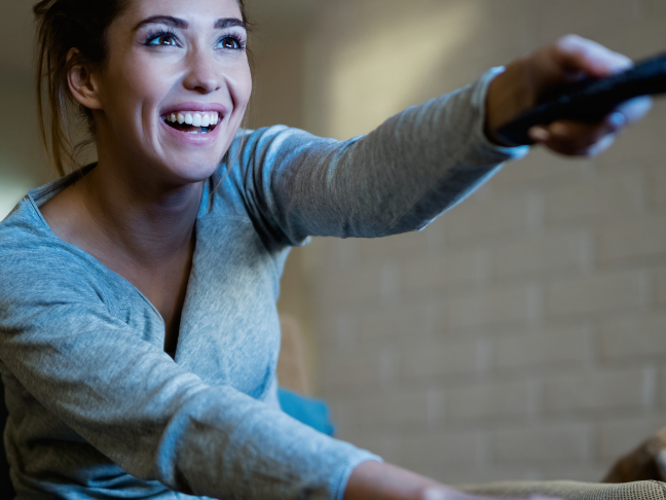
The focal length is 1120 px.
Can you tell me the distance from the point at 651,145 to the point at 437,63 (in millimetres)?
623

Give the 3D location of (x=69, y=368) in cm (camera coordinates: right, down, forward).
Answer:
(-22, 10, 93)

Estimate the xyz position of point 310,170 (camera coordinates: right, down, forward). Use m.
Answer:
(-0.02, -0.08, 1.07)

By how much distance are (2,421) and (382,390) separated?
1317mm

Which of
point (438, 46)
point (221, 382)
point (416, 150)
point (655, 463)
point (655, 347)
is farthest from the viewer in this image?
point (438, 46)

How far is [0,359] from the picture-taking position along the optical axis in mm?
1122

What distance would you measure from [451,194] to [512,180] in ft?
4.73

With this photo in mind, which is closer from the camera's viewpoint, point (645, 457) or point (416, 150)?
point (416, 150)

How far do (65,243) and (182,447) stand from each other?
1.16ft

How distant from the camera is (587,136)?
773mm

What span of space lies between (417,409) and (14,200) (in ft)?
12.7

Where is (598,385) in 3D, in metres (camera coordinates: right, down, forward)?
(0.51, 0.26, 2.13)

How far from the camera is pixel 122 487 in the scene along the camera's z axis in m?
1.16

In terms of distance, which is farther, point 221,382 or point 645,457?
point 645,457

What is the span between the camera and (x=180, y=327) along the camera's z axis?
3.76 feet

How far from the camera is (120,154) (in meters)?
1.17

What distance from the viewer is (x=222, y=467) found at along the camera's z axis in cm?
81

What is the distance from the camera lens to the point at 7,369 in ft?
3.72

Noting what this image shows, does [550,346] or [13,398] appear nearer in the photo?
[13,398]

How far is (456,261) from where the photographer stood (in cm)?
244

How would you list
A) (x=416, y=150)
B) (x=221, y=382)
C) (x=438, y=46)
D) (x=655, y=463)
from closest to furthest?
(x=416, y=150) < (x=221, y=382) < (x=655, y=463) < (x=438, y=46)

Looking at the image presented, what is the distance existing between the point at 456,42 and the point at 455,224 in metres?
0.41

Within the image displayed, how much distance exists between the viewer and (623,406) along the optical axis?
208 centimetres
